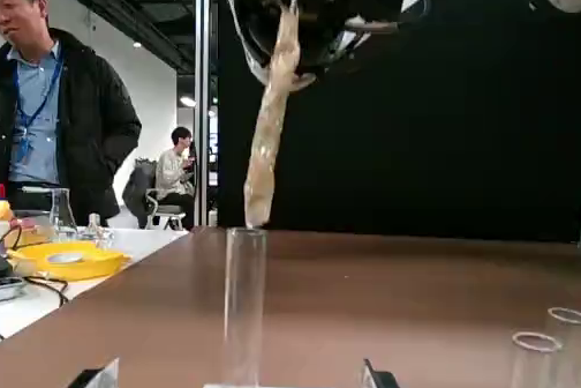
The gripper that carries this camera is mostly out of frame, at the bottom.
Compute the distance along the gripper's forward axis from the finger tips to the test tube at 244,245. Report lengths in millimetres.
58 millimetres forward.
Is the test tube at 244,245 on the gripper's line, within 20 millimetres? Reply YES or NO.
NO.
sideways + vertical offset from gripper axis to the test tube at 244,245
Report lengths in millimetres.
2 millimetres left / 37 millimetres up.
